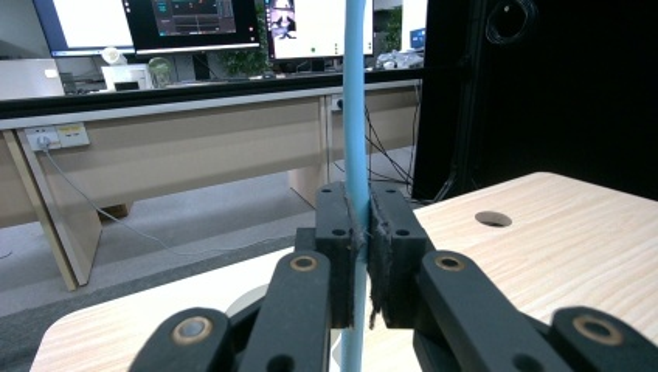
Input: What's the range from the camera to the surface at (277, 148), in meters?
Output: About 1.63 m from the camera.
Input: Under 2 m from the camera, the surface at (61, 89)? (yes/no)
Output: yes
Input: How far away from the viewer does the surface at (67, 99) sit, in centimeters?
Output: Around 78 cm.
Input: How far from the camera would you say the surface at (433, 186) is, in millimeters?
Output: About 1600 mm from the camera.
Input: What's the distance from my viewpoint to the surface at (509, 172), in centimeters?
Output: 134 cm, roughly.
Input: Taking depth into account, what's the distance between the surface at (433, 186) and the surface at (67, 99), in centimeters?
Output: About 139 cm.
